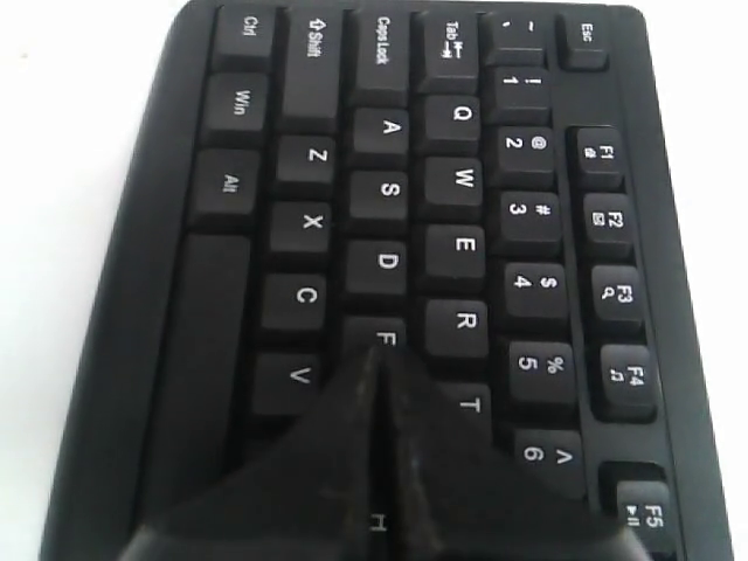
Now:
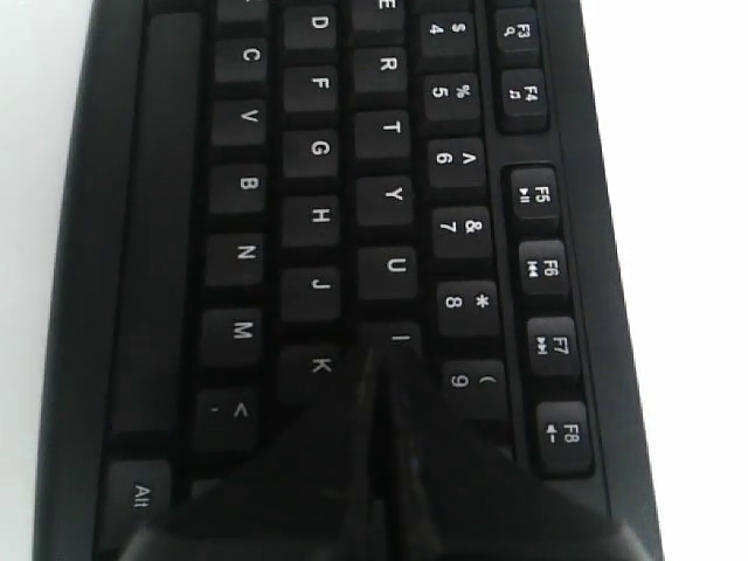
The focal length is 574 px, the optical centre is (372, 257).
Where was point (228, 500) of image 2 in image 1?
on the gripper
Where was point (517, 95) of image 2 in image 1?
[618, 376]
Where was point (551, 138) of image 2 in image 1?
[657, 431]
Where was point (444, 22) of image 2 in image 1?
[531, 274]
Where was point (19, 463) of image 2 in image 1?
out of view
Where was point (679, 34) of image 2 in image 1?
out of view
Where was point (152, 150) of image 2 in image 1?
[177, 410]
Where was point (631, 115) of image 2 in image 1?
[735, 385]
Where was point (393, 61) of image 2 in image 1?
[471, 317]
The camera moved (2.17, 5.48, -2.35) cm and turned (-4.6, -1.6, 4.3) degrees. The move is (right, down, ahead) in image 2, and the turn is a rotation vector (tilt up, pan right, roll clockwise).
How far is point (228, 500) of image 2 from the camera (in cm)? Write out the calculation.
In image 1: it moves with the camera, so can't triangulate
Depth ≈ 6.0 cm
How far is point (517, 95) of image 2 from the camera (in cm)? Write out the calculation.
In image 1: (618, 376)
Lens distortion: small
Without the rotation = (618, 376) rotated by (4.6, 1.6, -4.3) degrees = (641, 311)
Shift in y = 311 − 95 = 216 px
Pixels from centre = 311 − 257 = 54 px
Depth = (focal length × move down − pixels from centre × move ahead) ÷ shift = (574 × 5.48 − 54 × (-2.35)) ÷ 216 = (3145.52 − (-126.9)) ÷ 216 = 3272.42 ÷ 216 = 15.2 cm
